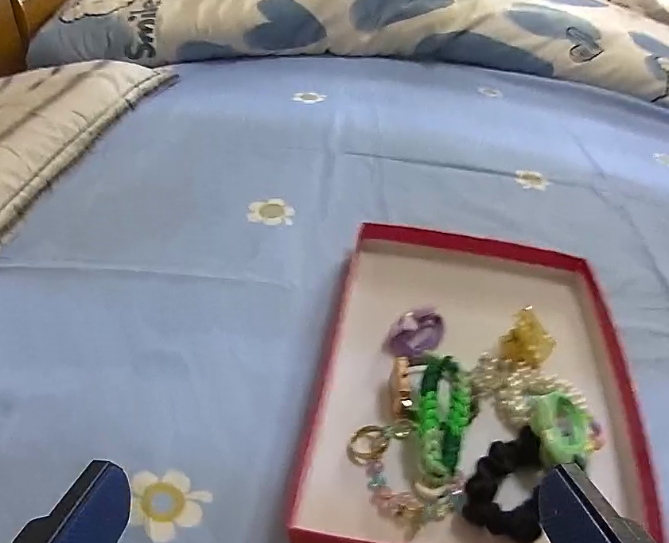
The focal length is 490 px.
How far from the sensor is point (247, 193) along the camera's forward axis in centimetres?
50.7

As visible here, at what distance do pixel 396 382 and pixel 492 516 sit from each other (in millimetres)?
107

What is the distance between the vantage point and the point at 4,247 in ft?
1.41

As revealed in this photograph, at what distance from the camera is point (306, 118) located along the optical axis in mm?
658

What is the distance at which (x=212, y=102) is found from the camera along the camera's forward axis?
0.70 metres

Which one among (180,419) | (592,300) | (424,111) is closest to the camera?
(180,419)

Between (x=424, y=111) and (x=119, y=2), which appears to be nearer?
(x=424, y=111)

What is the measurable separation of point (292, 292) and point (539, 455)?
0.23 metres

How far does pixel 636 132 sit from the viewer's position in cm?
75.7

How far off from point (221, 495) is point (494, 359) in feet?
0.70

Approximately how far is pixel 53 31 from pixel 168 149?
48.8cm

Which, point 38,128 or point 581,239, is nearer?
point 581,239

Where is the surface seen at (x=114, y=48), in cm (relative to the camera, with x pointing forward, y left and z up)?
(78.9, 40.6, 42.7)

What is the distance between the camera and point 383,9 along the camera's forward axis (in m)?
0.85

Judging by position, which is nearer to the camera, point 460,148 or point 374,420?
point 374,420

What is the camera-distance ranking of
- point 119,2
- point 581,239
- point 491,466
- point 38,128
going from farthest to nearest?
1. point 119,2
2. point 38,128
3. point 581,239
4. point 491,466

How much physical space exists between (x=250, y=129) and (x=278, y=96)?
0.414 ft

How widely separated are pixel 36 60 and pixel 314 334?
821 millimetres

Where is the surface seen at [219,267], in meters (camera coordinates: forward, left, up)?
(0.413, 0.098, 0.004)

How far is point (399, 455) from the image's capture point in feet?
0.92

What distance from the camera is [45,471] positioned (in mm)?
248

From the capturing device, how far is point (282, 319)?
36.7 cm

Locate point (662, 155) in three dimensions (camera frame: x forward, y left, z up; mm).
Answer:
(695, -559, 216)
